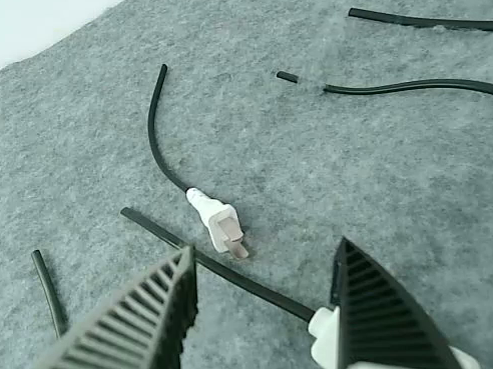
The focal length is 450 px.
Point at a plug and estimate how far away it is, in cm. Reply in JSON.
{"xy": [219, 218], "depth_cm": 21.2}
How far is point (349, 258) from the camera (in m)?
0.119
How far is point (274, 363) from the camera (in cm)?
18.3
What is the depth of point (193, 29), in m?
0.343
